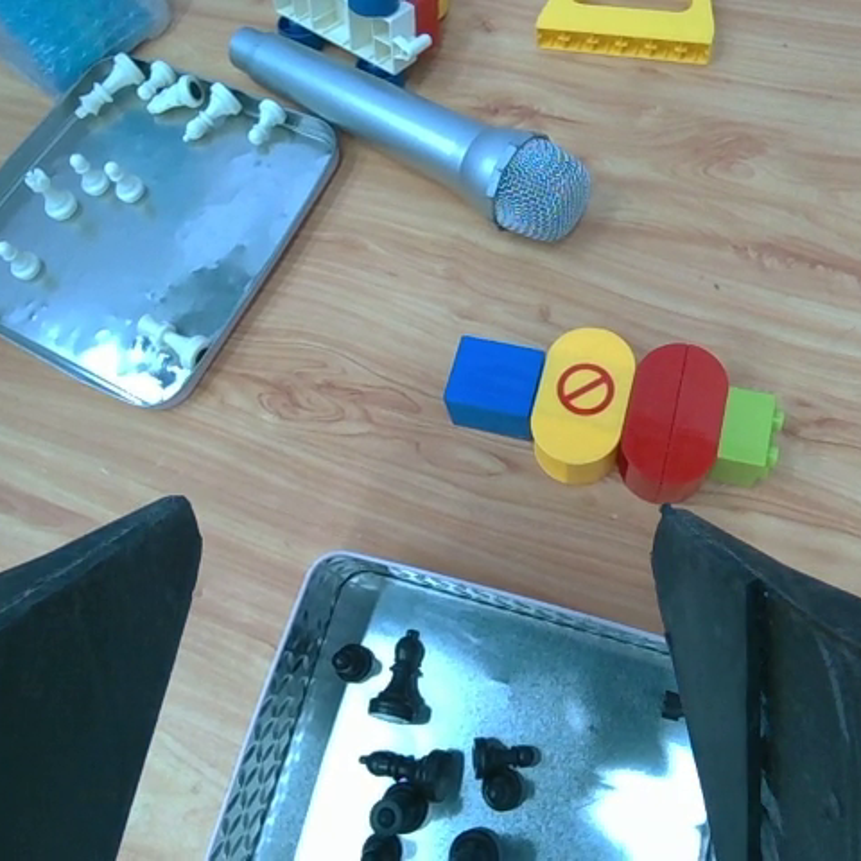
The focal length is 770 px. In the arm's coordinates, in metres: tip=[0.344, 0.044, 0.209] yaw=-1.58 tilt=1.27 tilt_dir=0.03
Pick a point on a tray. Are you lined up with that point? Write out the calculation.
Tray: at (544, 700)
Spot straight below the gripper: (500, 640)
Offset right in the image ≈ 0.017 m
Offset up in the image ≈ -0.024 m
Image right, in the arm's axes = (cos(yaw), sin(yaw)) = (cos(-1.58), sin(-1.58)) = (-0.009, -1.000)
Image up, in the arm's axes = (-sin(yaw), cos(yaw)) = (1.000, -0.009)
Move = offset right * image right + offset up * image up = 0.017 * (-0.009, -1.000) + (-0.024) * (1.000, -0.009) = (-0.024, -0.017) m
Target = tip + move = (0.344, 0.044) + (-0.024, -0.017) = (0.320, 0.027) m
Distance to move = sqrt((-0.024)^2 + (-0.017)^2) = 0.029 m
Lined up (within 0.02 m)? 0.029 >= 0.02, so no
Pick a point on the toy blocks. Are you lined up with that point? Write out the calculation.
Toy blocks: at (616, 404)
Spot straight below the gripper: (500, 640)
Offset right in the image ≈ 0.053 m
Offset up in the image ≈ 0.090 m
Image right, in the arm's axes = (cos(yaw), sin(yaw)) = (cos(-1.58), sin(-1.58)) = (-0.009, -1.000)
Image up, in the arm's axes = (-sin(yaw), cos(yaw)) = (1.000, -0.009)
Move = offset right * image right + offset up * image up = 0.053 * (-0.009, -1.000) + 0.090 * (1.000, -0.009) = (0.090, -0.054) m
Target = tip + move = (0.344, 0.044) + (0.090, -0.054) = (0.434, -0.010) m
Distance to move = sqrt(0.090^2 + (-0.054)^2) = 0.105 m
Lined up (within 0.02 m)? 0.105 >= 0.02, so no
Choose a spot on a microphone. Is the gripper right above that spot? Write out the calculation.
Microphone: at (382, 126)
Spot straight below the gripper: (500, 640)
Offset right in the image ≈ -0.051 m
Offset up in the image ≈ 0.254 m
Image right, in the arm's axes = (cos(yaw), sin(yaw)) = (cos(-1.58), sin(-1.58)) = (-0.009, -1.000)
Image up, in the arm's axes = (-sin(yaw), cos(yaw)) = (1.000, -0.009)
Move = offset right * image right + offset up * image up = -0.051 * (-0.009, -1.000) + 0.254 * (1.000, -0.009) = (0.254, 0.049) m
Target = tip + move = (0.344, 0.044) + (0.254, 0.049) = (0.598, 0.093) m
Distance to move = sqrt(0.254^2 + 0.049^2) = 0.259 m
Lined up (within 0.02 m)? 0.259 >= 0.02, so no
